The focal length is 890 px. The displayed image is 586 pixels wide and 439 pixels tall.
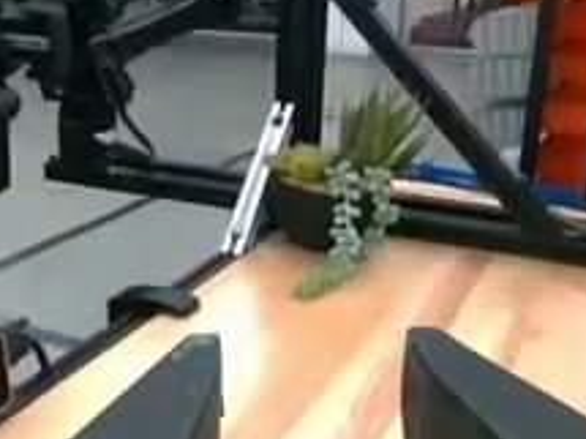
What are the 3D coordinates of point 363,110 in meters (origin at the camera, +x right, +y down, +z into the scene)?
(0.055, -0.087, 0.717)

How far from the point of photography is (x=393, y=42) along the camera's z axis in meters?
0.735

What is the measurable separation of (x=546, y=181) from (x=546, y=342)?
6.865 ft

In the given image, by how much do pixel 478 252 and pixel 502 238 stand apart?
23 mm

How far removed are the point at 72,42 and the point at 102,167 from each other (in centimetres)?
15.3

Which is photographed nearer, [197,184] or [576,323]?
[576,323]

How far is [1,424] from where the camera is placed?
1.468 feet

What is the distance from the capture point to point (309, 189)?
2.278 feet

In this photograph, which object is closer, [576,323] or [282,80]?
[576,323]

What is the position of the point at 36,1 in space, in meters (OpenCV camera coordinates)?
(-0.227, -0.192, 0.764)

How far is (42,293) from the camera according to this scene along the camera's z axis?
2.510 meters

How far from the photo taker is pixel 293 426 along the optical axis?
476mm

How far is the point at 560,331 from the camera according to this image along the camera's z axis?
60.8 cm

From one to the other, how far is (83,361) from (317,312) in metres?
0.170

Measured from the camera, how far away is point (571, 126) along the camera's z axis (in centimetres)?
250.1

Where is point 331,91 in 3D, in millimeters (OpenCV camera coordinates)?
(32, -113, 788)

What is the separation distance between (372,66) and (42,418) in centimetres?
44.4

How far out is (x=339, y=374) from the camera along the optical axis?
53.6cm

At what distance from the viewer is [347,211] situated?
687 millimetres

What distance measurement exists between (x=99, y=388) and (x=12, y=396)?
56mm
